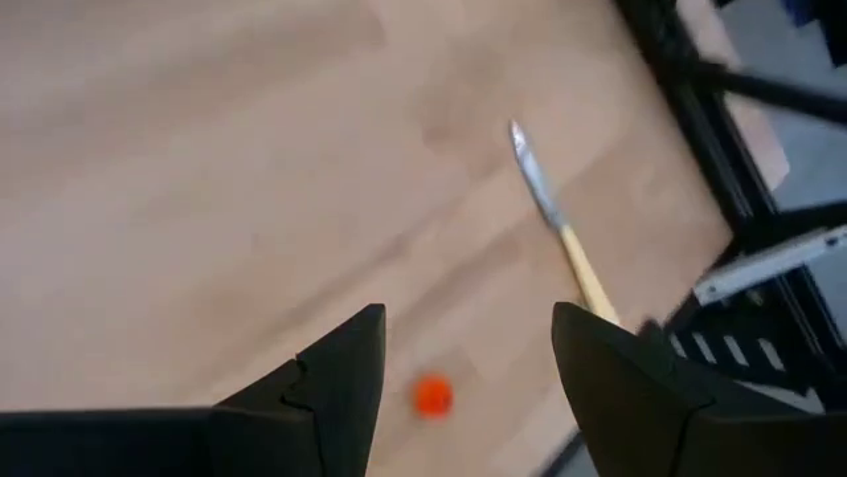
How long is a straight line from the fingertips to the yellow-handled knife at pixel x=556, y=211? 32.3cm
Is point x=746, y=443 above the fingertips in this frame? no
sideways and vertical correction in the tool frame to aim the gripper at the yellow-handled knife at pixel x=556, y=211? right 11.2cm, then down 5.5cm
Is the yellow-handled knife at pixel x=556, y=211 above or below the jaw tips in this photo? above
